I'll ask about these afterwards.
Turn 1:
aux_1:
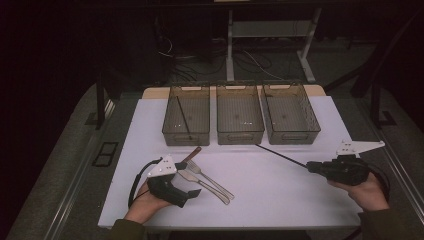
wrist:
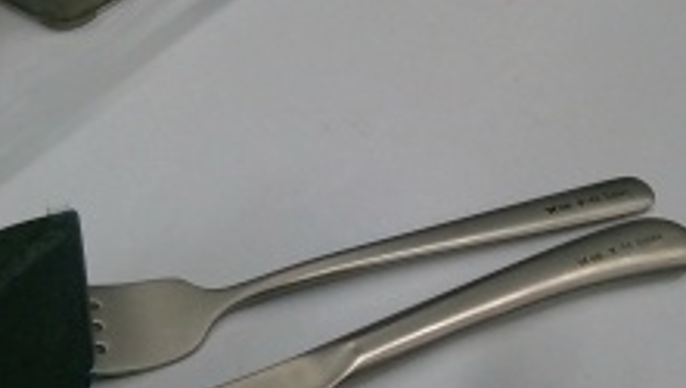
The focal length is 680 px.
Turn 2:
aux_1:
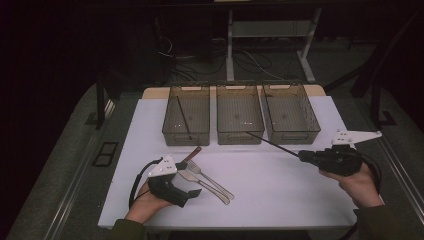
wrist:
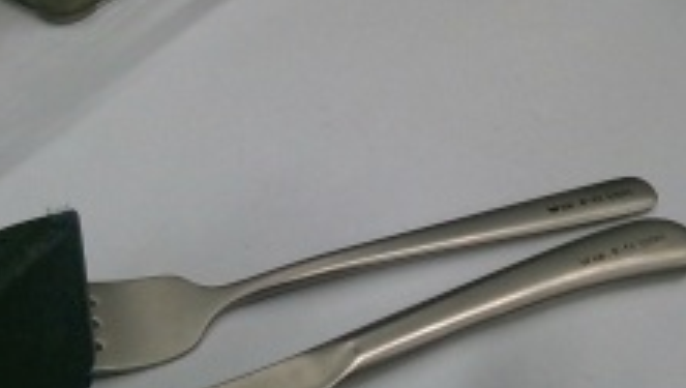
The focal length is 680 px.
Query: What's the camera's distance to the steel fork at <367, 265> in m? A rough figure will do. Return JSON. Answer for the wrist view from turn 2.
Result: {"estimate_m": 0.17}
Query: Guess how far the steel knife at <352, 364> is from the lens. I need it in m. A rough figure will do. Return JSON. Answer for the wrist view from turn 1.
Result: {"estimate_m": 0.15}
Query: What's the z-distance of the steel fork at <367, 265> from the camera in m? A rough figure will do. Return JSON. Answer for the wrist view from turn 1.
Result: {"estimate_m": 0.17}
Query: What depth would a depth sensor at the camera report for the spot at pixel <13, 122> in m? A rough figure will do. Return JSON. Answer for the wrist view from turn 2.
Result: {"estimate_m": 0.20}
